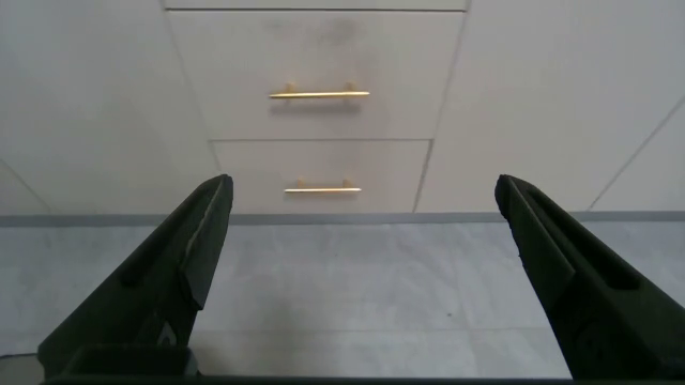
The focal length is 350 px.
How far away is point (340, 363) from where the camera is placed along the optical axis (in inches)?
26.06

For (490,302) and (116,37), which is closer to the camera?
(116,37)

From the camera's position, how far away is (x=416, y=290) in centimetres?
75.4

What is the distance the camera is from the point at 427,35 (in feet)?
1.551

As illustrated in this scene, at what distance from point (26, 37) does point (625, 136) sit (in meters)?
0.952

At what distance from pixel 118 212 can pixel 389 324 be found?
2.014 feet

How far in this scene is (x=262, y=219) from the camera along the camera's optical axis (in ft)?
2.744

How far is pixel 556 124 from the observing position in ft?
1.955

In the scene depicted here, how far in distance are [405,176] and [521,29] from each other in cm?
30.8

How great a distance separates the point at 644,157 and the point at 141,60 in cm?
89.6

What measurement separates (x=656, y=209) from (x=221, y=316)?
997mm

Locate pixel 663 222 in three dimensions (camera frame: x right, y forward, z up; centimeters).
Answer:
(84.7, 91.1, -8.3)

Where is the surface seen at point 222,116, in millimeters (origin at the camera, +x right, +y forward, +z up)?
(-192, 562, 122)

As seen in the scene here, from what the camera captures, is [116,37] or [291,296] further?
[291,296]

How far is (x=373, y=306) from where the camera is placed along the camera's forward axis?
729 millimetres

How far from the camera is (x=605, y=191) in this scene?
2.432ft

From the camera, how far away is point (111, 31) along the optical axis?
0.458 metres

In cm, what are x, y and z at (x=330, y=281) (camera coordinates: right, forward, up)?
(-2.4, 76.0, -19.6)

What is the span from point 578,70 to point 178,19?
1.880 ft

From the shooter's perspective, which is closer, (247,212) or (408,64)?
(408,64)

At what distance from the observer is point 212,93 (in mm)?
531
